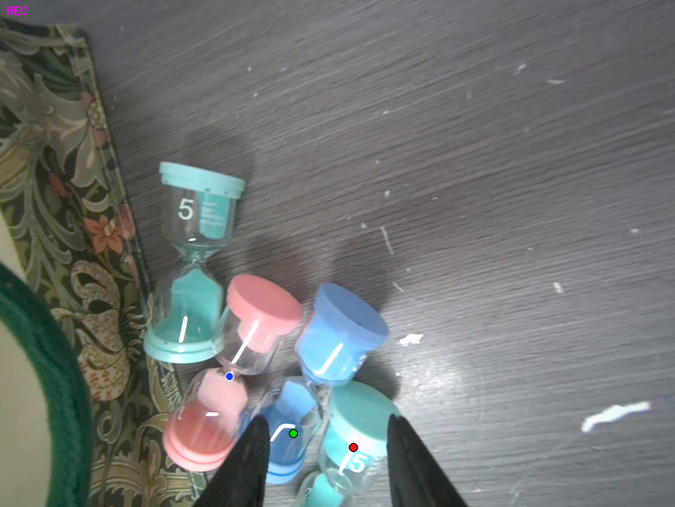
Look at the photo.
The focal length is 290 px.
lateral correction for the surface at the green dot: Left 1.1 in.
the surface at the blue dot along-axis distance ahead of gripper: 2.6 in.
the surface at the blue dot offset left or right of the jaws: Left 2.7 in.
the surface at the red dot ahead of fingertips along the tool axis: 1.2 in.
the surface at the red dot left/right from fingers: Right 0.3 in.
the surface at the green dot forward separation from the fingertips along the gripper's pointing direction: 1.8 in.
